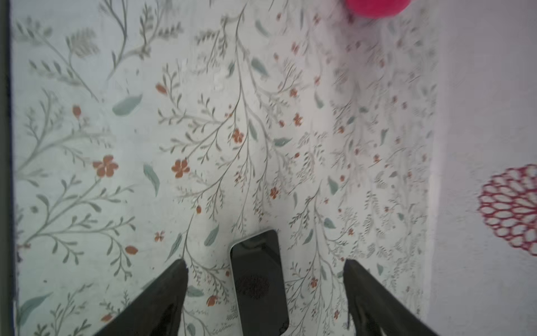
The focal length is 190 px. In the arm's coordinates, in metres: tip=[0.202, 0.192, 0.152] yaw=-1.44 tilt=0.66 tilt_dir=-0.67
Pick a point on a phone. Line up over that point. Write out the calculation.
Phone: at (254, 253)
Where the gripper would land: (207, 207)
Offset right in the picture ≈ 0.059 m
Offset up in the picture ≈ -0.063 m
Picture right, in the arm's axes = (cos(yaw), sin(yaw)) = (cos(-1.44), sin(-1.44)) = (0.130, -0.991)
Picture up, in the arm's axes = (-sin(yaw), cos(yaw)) = (0.991, 0.130)
Move = offset right × picture right + offset up × picture up = 0.059 × (0.130, -0.991) + (-0.063) × (0.991, 0.130) = (-0.055, -0.067) m
New position = tip + move = (0.202, 0.192) + (-0.055, -0.067) = (0.147, 0.125) m
Length of the move = √((-0.055)² + (-0.067)²) = 0.087 m
Lined up before the move (within 0.02 m)? 0.087 ≥ 0.02, so no
